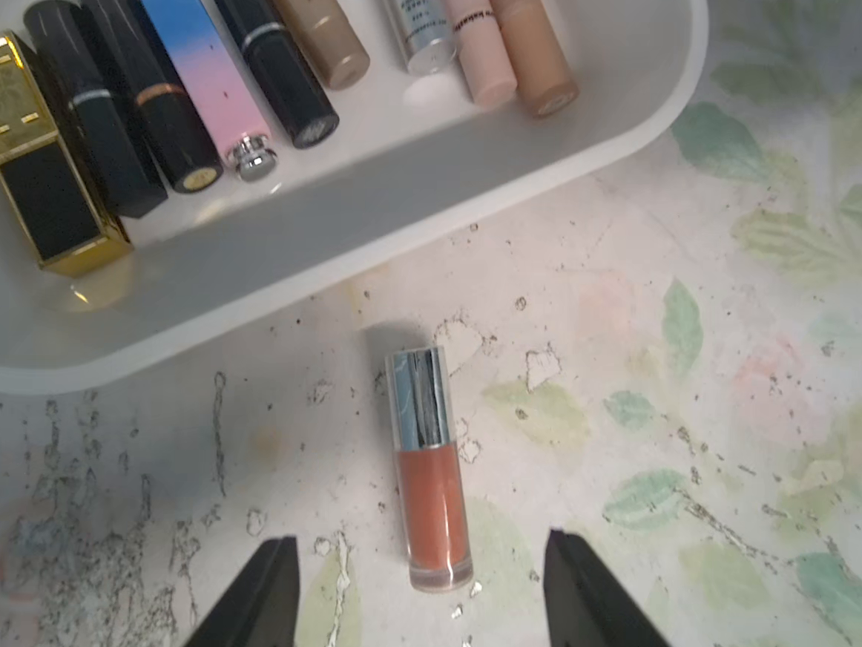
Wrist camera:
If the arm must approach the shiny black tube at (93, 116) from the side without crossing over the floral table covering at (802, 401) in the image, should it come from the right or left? Left
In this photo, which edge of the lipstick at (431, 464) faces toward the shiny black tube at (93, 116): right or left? Left
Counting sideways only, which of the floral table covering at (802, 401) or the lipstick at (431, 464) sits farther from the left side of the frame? The floral table covering
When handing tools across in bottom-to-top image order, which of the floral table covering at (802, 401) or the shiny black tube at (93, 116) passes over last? The shiny black tube
